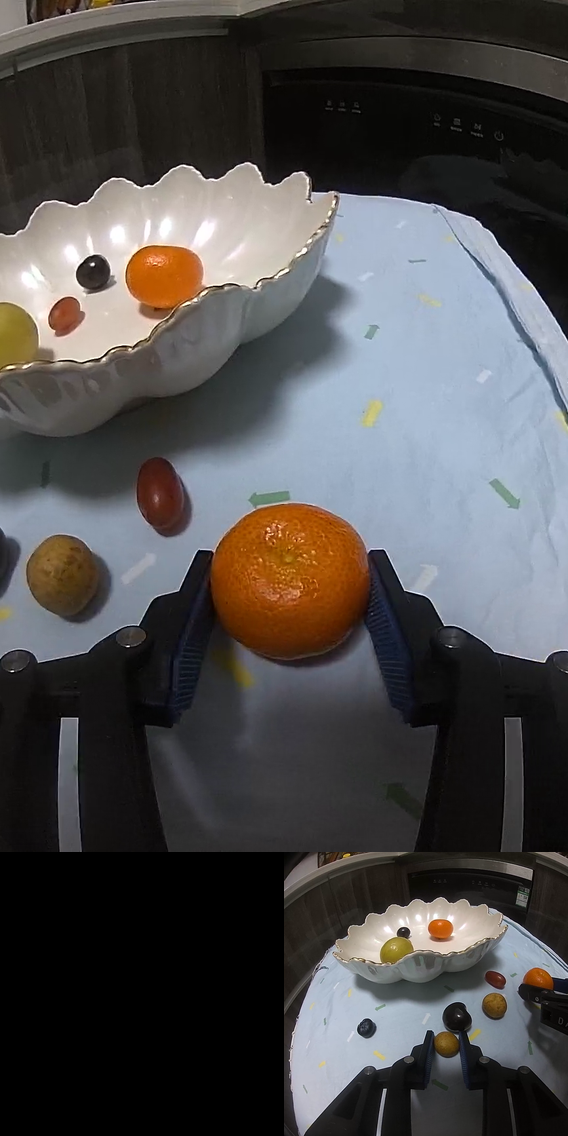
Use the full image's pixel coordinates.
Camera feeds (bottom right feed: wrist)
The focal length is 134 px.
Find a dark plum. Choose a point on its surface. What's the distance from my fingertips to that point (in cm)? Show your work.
Where the fingertips would meet: at (445, 1036), depth: about 13.1 cm
Dark plum: at (457, 1019), depth: about 12.0 cm
Ahead = object depth - fingertip depth = 12.0 - 13.1 = -1.1 cm
Right of the fingertips: about 1.1 cm
Down from the fingertips: about -1.8 cm
Straight-line distance = sqrt(ahead^2 + right^2 + down^2) = sqrt((-1.1)^2 + 1.1^2 + (-1.8)^2) = 2.4 cm
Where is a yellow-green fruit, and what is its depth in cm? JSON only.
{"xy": [396, 950], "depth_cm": 15.1}
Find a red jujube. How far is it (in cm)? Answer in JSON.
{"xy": [495, 979], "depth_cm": 16.2}
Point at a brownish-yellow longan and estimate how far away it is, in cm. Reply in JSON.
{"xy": [494, 1005], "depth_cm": 12.8}
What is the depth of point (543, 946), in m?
0.23
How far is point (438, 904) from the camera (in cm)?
26.4
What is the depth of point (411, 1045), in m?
0.12
